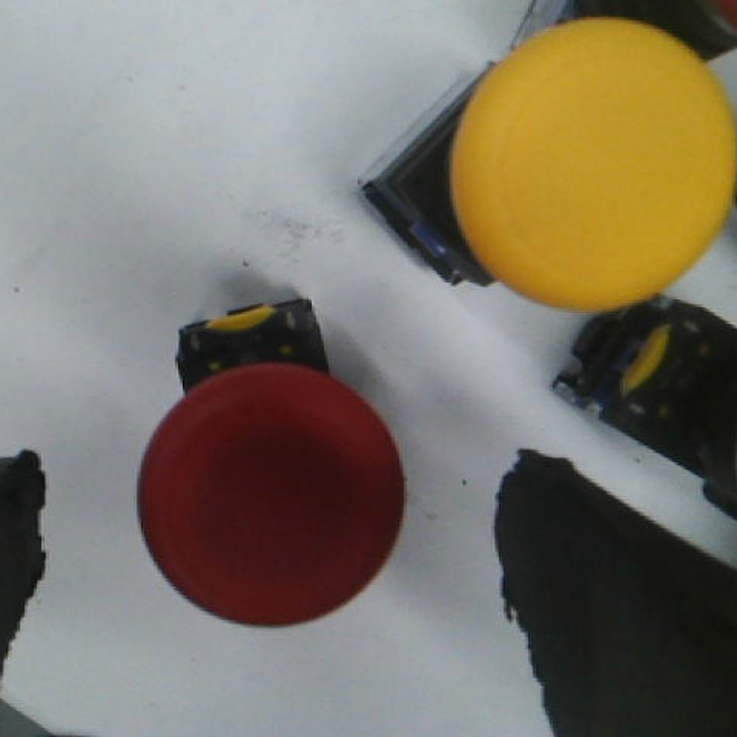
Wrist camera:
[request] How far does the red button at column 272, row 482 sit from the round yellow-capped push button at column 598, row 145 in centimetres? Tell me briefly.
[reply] Approximately 6.3 cm.
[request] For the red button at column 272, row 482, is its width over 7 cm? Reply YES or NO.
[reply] NO
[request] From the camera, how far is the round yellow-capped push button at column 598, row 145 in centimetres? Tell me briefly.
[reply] The round yellow-capped push button at column 598, row 145 sits about 9.9 cm away.
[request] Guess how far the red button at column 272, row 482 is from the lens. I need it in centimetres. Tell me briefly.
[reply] Close to 10.4 cm.
